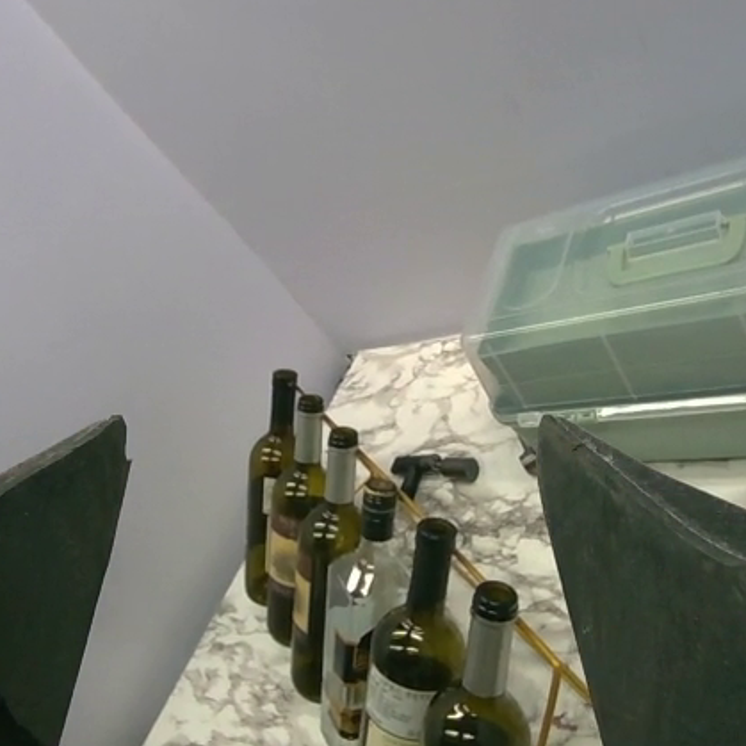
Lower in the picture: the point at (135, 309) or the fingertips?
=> the fingertips
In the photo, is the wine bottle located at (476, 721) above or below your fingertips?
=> below
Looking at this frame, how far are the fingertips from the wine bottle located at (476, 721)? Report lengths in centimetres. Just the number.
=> 38.1
